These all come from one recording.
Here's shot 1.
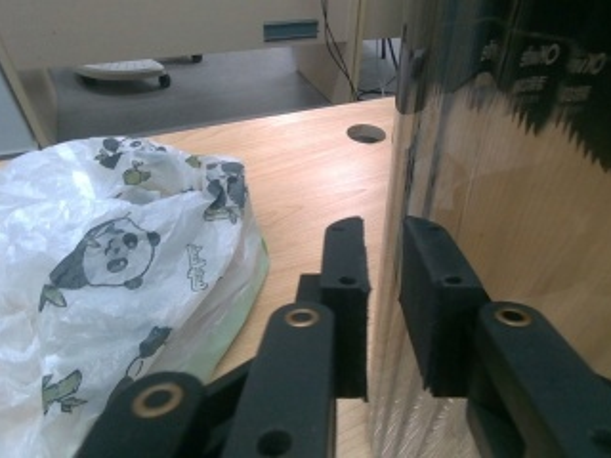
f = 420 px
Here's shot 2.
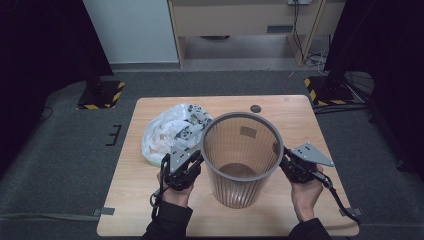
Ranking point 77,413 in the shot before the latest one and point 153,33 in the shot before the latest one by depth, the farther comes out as point 153,33 in the shot before the latest one.
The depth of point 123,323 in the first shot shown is 23 centimeters.
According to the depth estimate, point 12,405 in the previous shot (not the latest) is 25 centimeters from the camera.
